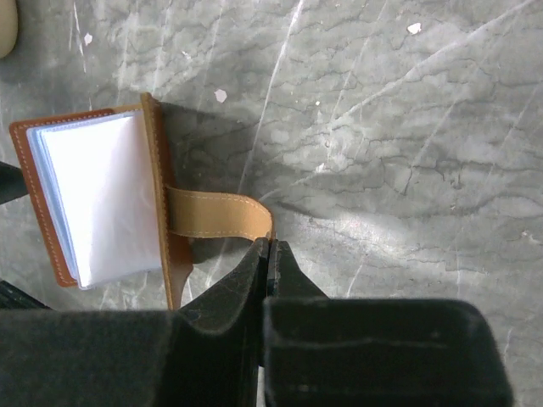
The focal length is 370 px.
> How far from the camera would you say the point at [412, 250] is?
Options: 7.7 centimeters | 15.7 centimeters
15.7 centimeters
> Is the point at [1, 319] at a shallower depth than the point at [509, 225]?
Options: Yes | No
Yes
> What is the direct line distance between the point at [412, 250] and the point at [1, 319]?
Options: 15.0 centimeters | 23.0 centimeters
15.0 centimeters
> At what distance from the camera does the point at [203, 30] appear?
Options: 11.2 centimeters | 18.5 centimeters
18.5 centimeters
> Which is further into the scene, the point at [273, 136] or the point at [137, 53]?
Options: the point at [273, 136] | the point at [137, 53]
the point at [137, 53]
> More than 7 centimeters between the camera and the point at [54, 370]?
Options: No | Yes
No
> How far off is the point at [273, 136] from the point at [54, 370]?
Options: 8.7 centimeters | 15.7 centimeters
15.7 centimeters
